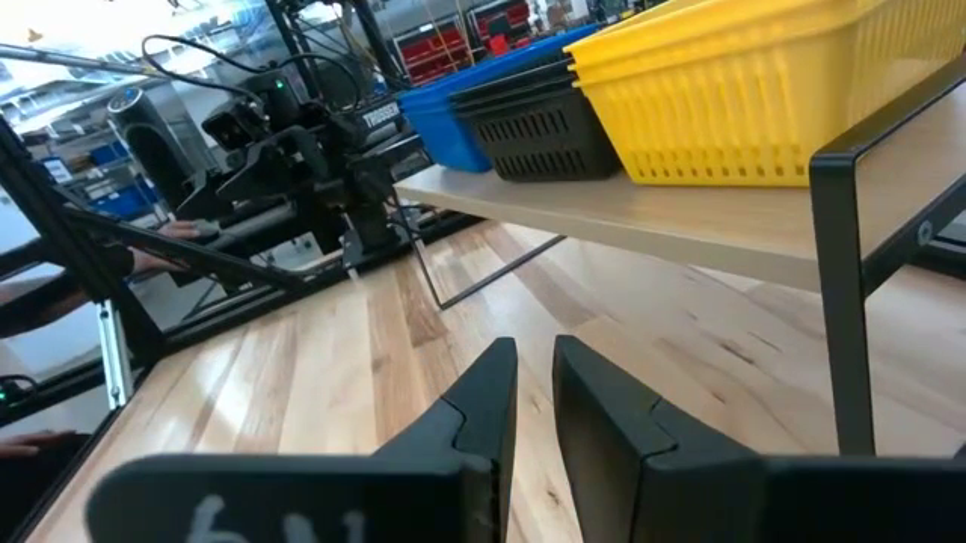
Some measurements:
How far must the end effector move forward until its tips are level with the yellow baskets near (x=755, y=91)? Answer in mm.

It's 89 millimetres.

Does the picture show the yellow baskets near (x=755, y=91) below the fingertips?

No.

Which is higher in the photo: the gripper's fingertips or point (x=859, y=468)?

In the photo, the gripper's fingertips appear higher than point (x=859, y=468).

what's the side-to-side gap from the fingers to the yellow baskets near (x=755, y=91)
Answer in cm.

Close to 8.4 centimetres right.

